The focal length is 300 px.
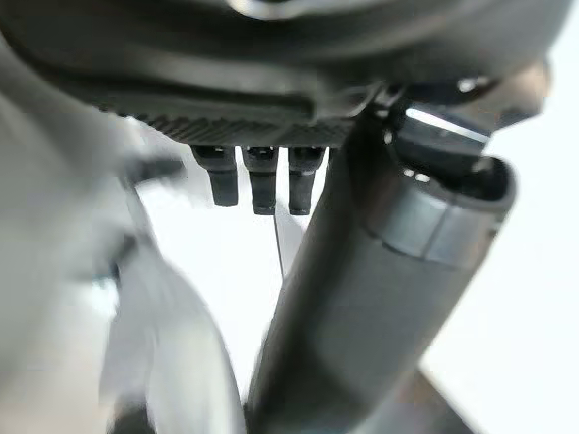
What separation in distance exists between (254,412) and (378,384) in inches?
1.82

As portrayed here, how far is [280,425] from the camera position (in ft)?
0.28

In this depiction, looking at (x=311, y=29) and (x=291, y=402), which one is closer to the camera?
(x=311, y=29)

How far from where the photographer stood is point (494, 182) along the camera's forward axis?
0.197 ft

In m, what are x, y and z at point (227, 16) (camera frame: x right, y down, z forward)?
(-0.009, -0.028, 0.046)

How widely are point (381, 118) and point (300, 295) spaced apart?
0.140 feet

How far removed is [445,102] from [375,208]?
2.1cm

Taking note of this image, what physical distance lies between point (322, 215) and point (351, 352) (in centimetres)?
3.1

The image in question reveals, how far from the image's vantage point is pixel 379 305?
0.06 metres

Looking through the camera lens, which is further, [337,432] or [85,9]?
[337,432]

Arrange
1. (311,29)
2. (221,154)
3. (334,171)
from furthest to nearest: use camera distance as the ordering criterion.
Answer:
(221,154)
(334,171)
(311,29)

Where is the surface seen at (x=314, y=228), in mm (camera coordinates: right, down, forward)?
(6, 3, 71)

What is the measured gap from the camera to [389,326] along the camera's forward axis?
6.1cm

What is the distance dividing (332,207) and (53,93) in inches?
9.75

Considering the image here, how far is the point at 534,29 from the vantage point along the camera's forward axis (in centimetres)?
4.6

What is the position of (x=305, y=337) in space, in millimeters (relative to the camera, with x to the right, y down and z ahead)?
(4, 29, 70)

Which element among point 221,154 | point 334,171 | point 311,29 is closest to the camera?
point 311,29

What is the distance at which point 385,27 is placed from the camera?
0.144 feet

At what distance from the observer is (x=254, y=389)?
0.09m

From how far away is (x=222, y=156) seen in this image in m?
0.13

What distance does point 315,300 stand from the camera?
67 millimetres

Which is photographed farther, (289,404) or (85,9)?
(289,404)

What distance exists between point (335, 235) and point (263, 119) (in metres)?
0.03
